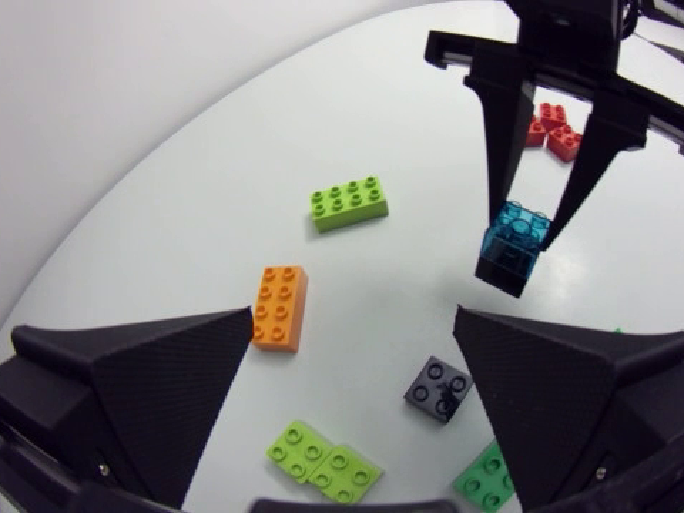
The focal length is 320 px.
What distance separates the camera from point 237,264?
28.8cm

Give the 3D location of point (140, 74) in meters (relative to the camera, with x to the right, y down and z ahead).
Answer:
(-0.343, -0.294, 0.401)

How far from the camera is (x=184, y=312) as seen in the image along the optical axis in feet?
0.89

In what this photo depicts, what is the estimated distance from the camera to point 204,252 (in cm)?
30.6

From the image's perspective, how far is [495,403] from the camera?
3.16 inches

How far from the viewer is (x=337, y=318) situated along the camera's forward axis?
23.5 centimetres

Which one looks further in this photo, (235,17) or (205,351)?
(235,17)

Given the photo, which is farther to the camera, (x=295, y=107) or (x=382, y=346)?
(x=295, y=107)

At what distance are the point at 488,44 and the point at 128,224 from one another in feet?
1.48

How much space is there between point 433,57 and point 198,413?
0.20 m

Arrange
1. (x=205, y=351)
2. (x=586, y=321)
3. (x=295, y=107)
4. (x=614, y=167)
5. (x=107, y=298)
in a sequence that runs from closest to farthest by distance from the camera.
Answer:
1. (x=205, y=351)
2. (x=586, y=321)
3. (x=614, y=167)
4. (x=107, y=298)
5. (x=295, y=107)

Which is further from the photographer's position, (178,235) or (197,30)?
(197,30)

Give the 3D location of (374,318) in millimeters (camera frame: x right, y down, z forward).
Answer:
(23, 44, 228)

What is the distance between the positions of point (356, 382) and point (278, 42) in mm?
632

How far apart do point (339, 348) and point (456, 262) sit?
0.351 feet

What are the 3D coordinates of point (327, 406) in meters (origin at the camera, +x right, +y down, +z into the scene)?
(-0.010, 0.101, 0.201)

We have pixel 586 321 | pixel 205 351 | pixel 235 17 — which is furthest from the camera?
pixel 235 17

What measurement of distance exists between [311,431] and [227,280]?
0.513 feet

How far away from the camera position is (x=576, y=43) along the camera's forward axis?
0.291ft

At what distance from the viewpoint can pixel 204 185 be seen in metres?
0.37

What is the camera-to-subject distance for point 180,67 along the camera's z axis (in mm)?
444

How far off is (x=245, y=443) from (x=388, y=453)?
9.9cm

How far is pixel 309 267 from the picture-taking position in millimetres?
266
